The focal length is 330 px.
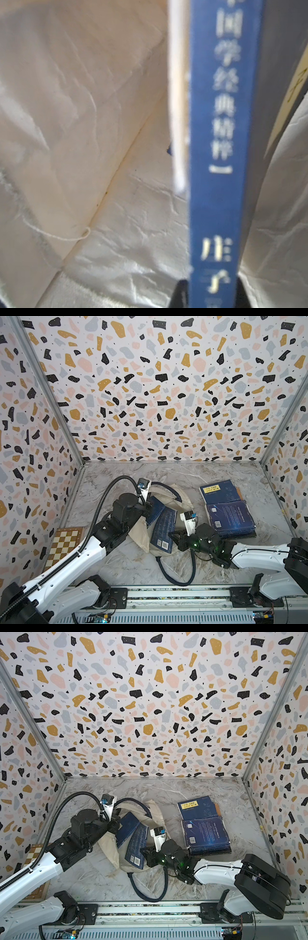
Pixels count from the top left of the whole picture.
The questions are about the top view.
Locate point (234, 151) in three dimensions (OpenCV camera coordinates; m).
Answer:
(0.015, -0.001, 0.058)

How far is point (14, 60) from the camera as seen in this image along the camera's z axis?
0.503 feet

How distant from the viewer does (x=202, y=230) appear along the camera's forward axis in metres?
0.07

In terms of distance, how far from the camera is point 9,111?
0.496ft

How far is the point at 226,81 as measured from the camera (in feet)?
0.17

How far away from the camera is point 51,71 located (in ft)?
0.56

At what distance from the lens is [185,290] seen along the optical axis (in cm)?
9.1

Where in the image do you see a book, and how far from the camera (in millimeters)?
[220, 62], 51 millimeters

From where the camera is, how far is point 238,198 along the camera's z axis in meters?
0.06

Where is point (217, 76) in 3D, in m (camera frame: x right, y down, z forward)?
(0.011, -0.012, 0.052)

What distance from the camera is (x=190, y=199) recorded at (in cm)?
6.3
